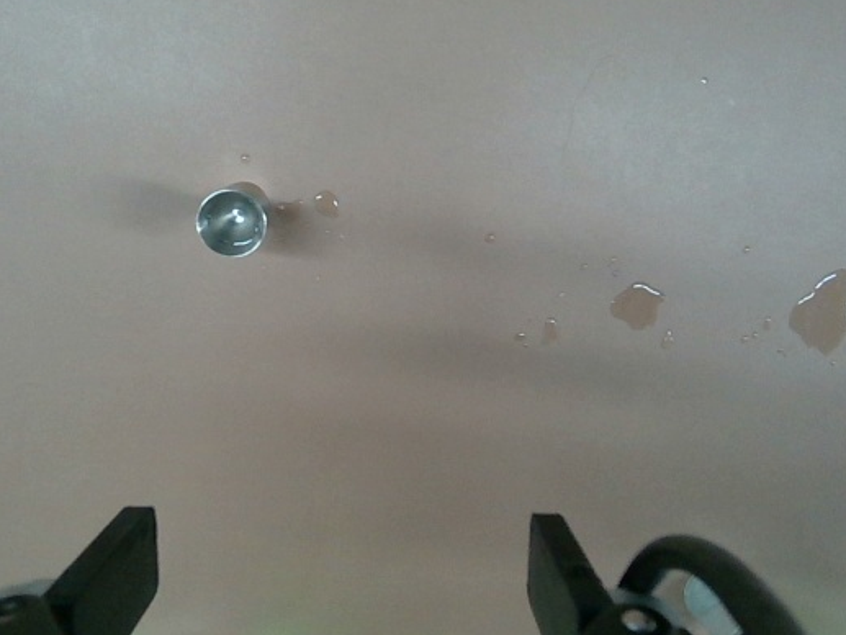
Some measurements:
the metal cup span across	1.9 in
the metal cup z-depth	17.7 in
